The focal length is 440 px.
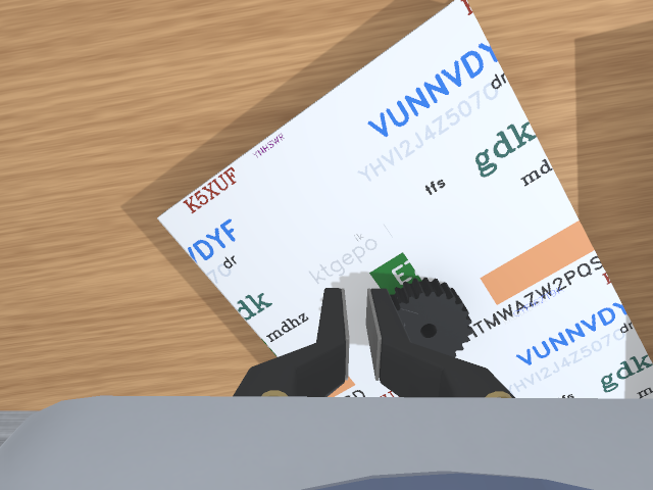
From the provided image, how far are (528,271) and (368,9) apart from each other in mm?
139

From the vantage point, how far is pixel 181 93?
0.19m

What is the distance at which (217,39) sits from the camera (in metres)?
0.19

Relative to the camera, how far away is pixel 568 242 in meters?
0.21

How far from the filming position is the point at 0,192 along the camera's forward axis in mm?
209

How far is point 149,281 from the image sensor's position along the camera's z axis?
0.742ft

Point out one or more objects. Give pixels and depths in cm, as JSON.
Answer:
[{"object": "book", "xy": [417, 209], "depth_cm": 20.3}, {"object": "gear", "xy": [435, 310], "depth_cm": 20.3}]

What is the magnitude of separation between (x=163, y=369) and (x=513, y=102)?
21.9 cm

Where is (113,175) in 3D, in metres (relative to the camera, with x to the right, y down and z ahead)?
(-0.099, -0.032, 0.207)

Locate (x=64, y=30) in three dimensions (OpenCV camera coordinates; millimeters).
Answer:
(-109, -89, 185)

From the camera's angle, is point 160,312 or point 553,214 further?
point 160,312

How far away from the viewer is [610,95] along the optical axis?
195 mm

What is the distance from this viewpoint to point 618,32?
0.612ft

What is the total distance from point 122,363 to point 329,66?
0.618 feet

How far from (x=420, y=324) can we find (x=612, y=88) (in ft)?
0.44

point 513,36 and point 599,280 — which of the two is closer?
point 513,36

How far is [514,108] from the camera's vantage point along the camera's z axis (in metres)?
0.19

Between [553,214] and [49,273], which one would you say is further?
[49,273]
